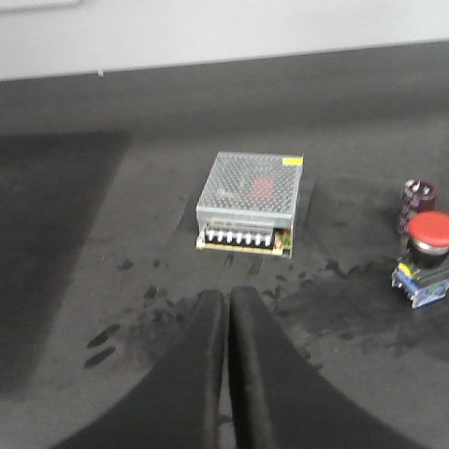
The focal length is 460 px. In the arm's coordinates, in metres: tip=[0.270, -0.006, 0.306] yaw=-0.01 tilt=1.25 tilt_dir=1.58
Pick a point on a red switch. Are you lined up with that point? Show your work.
Red switch: at (427, 257)
Spot straight below the gripper: below the image
Offset right in the image ≈ 0.151 m
Offset up in the image ≈ 0.178 m
Image right, in the arm's axes = (cos(yaw), sin(yaw)) = (cos(-0.01), sin(-0.01)) = (1.000, -0.010)
Image up, in the arm's axes = (-sin(yaw), cos(yaw)) = (0.010, 1.000)
Move = offset right · image right + offset up · image up = 0.151 · (1.000, -0.010) + 0.178 · (0.010, 1.000) = (0.153, 0.176) m
New position = tip + move = (0.270, -0.006) + (0.153, 0.176) = (0.423, 0.170) m
Distance to move = √(0.153² + 0.176²) = 0.233 m
Lined up (within 0.02 m)? 0.233 ≥ 0.02, so no
